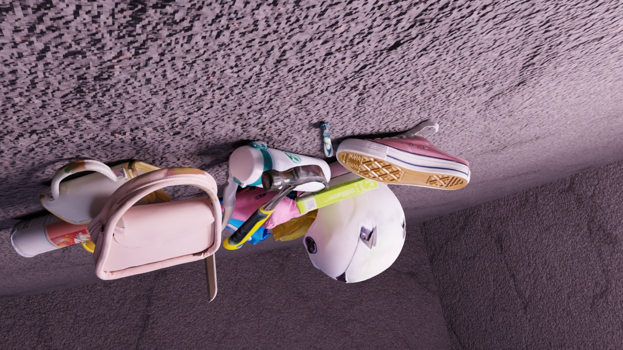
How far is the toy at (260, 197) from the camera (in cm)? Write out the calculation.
Opposite edges: (235, 201), (302, 215)
True span parallel to the image plane ≈ 14.3 cm
Span in the image = sqrt((302 - 235)^2 + (215 - 201)^2) = 68 px
Focal length ≈ 450 px
Depth = focal length * true span / span in the image = 450 * 14.3 / 68 = 94.6 cm
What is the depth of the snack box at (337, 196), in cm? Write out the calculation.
Opposite edges: (298, 209), (376, 181)
True span parallel to the image plane ≈ 16.1 cm
Span in the image = sqrt((376 - 298)^2 + (209 - 181)^2) = 83 px
Depth = focal length * true span / span in the image = 450 * 16.1 / 83 = 87.3 cm
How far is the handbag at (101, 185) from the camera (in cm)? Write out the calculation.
Opposite edges: (40, 200), (159, 168)
True span parallel to the image plane ≈ 18.4 cm
Span in the image = sqrt((159 - 40)^2 + (200 - 168)^2) = 123 px
Depth = focal length * true span / span in the image = 450 * 18.4 / 123 = 67.3 cm
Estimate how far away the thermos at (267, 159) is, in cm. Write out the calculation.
Opposite edges: (228, 163), (330, 171)
True span parallel to the image plane ≈ 17.2 cm
Span in the image = sqrt((330 - 228)^2 + (171 - 163)^2) = 102 px
Depth = focal length * true span / span in the image = 450 * 17.2 / 102 = 75.9 cm
